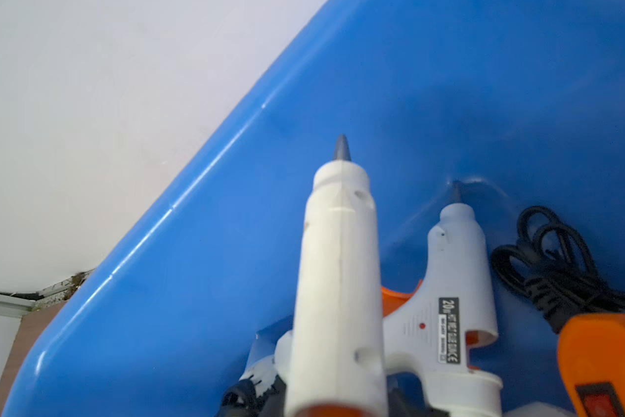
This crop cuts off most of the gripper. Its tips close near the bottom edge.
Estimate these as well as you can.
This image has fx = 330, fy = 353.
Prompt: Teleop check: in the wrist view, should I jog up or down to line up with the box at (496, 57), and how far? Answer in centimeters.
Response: Moving 8.5 cm up aligns it.

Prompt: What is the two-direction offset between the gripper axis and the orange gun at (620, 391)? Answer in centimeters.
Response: 9.2 cm to the right and 0.0 cm up should do it.

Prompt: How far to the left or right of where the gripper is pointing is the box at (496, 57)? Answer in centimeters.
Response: Around 6.8 cm to the right.

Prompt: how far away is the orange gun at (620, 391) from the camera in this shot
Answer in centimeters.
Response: Roughly 10.1 cm.

